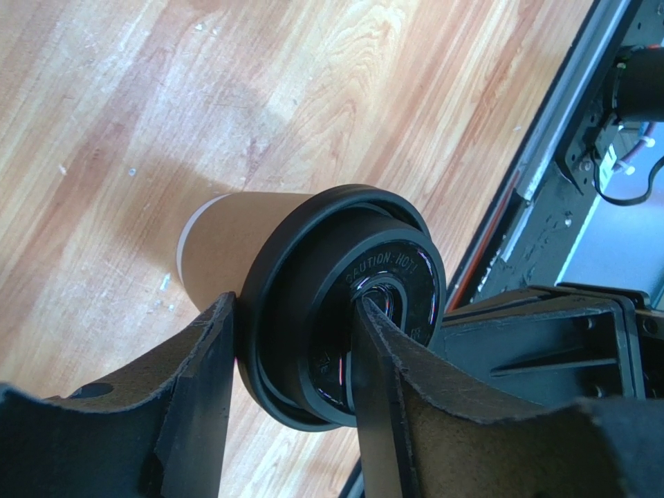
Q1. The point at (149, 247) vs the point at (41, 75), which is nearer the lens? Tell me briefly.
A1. I'd say the point at (41, 75).

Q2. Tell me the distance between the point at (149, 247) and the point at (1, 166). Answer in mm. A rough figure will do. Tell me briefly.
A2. The distance is about 66mm.

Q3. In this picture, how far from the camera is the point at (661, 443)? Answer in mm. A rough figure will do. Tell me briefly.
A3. It's 32mm away.

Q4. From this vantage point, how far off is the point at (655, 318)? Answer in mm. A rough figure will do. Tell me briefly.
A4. The point at (655, 318) sits about 178mm away.

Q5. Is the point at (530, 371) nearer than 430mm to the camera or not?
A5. yes

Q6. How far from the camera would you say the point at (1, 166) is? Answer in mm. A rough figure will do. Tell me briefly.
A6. Maybe 157mm.

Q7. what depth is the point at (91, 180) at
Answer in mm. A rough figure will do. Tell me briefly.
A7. 177mm, roughly.

